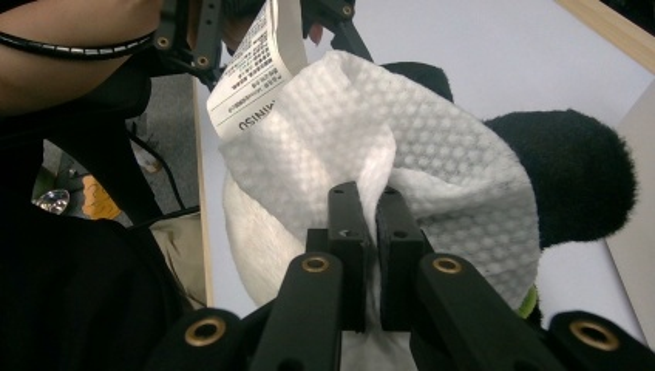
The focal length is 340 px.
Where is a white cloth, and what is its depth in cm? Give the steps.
Location: (357, 127)
Opposite edges: (232, 176), (528, 180)
Size in the image = √((528 - 232)² + (180 - 176)²) = 296 px
Actual size ≈ 10.2 cm
Depth = focal length · actual size / size in the image = 340 · 10.2 / 296 = 11.7 cm
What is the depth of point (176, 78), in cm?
158.0
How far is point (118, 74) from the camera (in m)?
0.417
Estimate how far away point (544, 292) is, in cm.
25.9
